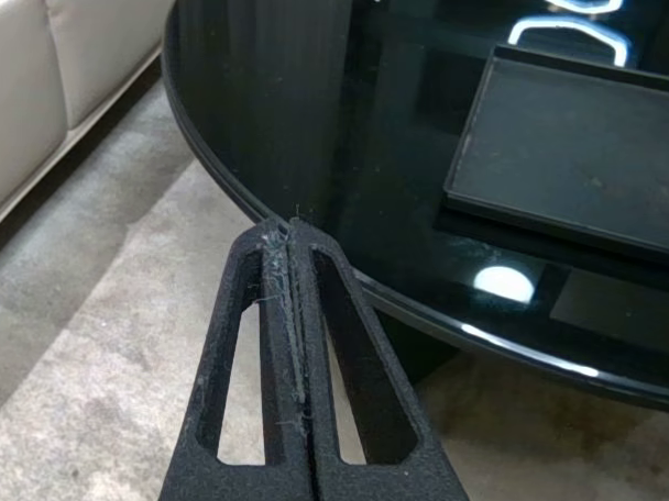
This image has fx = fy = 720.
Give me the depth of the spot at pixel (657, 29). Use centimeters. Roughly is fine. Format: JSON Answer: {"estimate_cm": 82}
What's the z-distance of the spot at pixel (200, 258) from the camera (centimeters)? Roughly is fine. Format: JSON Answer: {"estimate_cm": 113}
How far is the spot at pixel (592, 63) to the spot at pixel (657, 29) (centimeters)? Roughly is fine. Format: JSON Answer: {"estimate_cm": 15}
